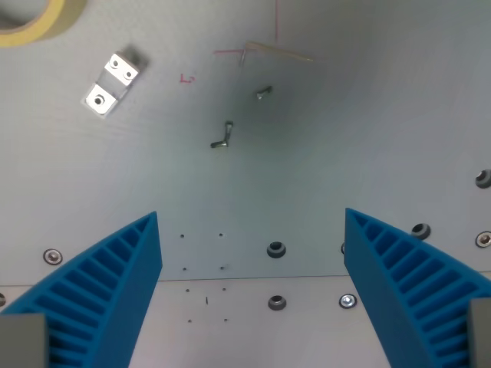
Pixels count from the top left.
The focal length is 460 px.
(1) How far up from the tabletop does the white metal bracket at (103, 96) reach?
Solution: ~2.9 cm
